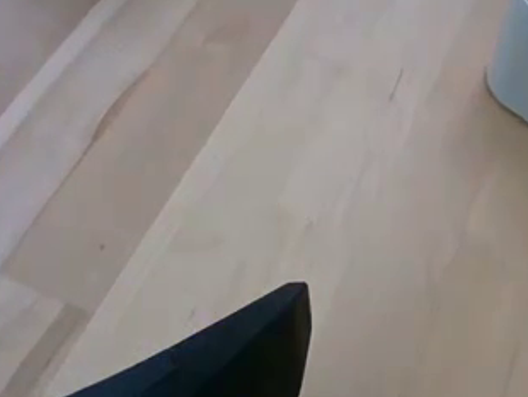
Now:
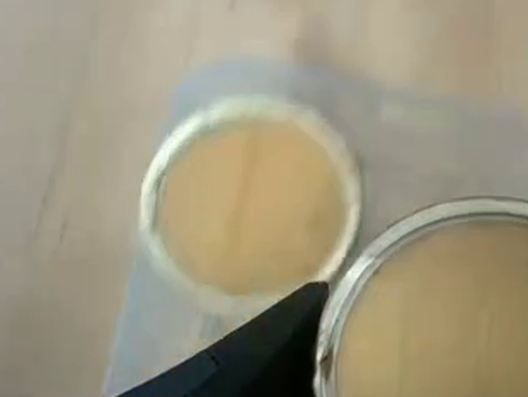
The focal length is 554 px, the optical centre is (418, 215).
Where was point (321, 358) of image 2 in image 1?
moved
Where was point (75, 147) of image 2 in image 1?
out of view
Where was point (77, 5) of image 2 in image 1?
[419, 303]
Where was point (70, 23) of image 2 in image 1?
[411, 318]
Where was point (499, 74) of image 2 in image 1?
out of view
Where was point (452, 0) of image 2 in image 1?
out of view
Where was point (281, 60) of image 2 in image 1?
out of view
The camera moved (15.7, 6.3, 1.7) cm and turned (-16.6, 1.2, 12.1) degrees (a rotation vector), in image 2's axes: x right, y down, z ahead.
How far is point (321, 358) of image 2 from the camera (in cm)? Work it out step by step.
Match in image 1: it moved, so can't triangulate
Depth by eye ≈ 8.7 cm
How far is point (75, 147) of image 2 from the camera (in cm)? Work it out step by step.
Match in image 1: out of view, so can't triangulate
Depth by eye ≈ 25.5 cm
